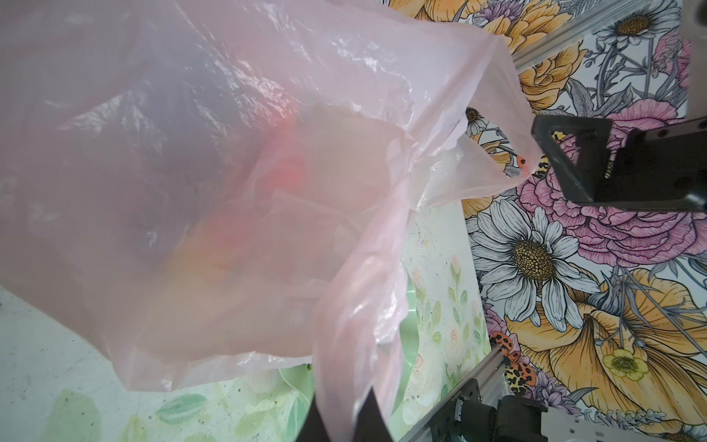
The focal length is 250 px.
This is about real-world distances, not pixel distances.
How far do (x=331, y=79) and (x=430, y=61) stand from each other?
0.230 feet

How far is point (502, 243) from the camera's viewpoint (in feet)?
2.401

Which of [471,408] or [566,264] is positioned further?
[566,264]

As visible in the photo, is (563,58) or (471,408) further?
(563,58)

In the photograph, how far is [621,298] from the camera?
1.832 ft

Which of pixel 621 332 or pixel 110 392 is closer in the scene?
pixel 110 392

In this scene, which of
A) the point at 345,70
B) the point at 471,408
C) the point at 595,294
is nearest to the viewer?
the point at 345,70

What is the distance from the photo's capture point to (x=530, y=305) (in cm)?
67.8

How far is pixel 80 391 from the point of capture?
18.1cm

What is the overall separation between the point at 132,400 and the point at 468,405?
0.526 meters

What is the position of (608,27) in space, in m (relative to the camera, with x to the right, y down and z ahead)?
(0.633, -0.415, 0.594)

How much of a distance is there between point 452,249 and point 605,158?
45.8 centimetres

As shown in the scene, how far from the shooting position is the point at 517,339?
695 millimetres

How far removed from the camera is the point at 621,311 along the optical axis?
0.557 metres

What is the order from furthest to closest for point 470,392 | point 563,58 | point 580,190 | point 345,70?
point 563,58, point 470,392, point 580,190, point 345,70

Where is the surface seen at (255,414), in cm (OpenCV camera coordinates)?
(-9.1, 19.3, 25.4)

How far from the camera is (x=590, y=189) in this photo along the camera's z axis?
20.2 cm

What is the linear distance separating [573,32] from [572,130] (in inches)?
27.04

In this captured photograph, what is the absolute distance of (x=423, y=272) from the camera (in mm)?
525

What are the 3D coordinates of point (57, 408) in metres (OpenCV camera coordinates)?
(-0.199, 0.128, 0.172)

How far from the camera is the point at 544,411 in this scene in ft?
1.279

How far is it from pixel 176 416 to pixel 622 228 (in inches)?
33.97

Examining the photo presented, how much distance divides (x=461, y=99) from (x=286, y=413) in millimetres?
332
